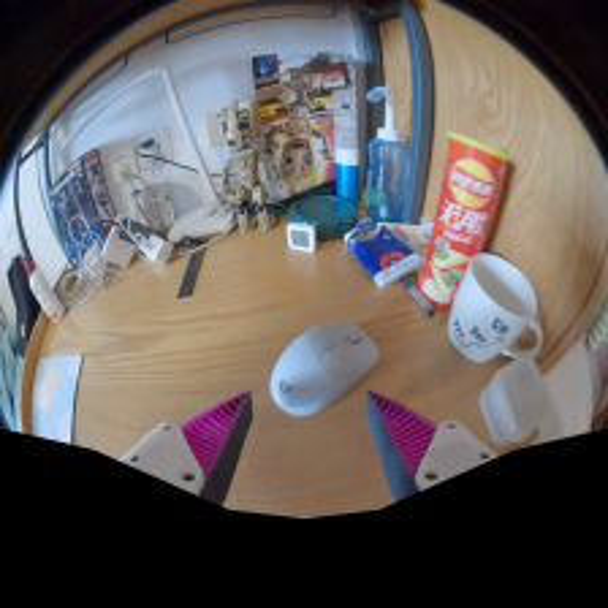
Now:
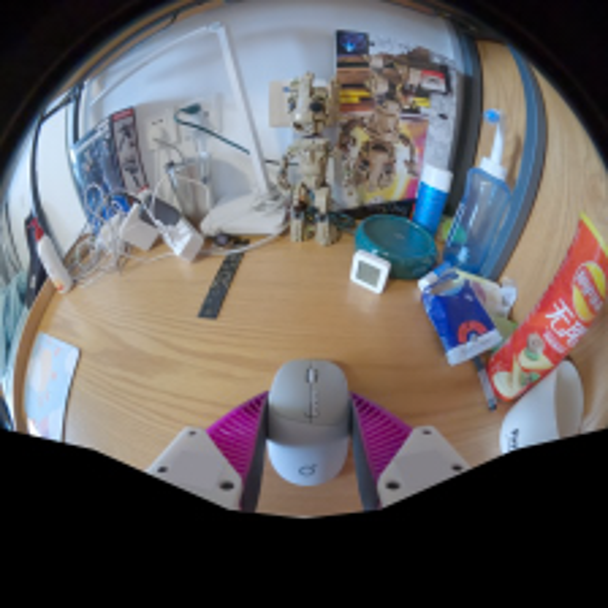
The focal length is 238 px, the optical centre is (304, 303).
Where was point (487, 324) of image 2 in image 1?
[406, 251]
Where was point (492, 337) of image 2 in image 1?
[413, 259]
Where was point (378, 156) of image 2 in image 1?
[298, 151]
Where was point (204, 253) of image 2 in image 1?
[174, 256]
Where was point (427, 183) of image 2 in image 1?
[340, 162]
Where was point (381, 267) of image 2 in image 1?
[308, 229]
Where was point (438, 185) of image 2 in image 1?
[350, 162]
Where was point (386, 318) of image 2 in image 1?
[321, 267]
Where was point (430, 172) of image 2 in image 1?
[341, 153]
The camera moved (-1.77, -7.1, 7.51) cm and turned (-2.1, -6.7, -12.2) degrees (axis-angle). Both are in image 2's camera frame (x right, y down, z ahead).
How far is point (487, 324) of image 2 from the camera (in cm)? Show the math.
Same point in image 1: (406, 251)
Lens distortion: too large to triangulate
Estimated depth: about 20.8 cm
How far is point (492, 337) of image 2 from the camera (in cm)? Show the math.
Same point in image 1: (413, 259)
Lens distortion: too large to triangulate
Estimated depth: about 19.6 cm
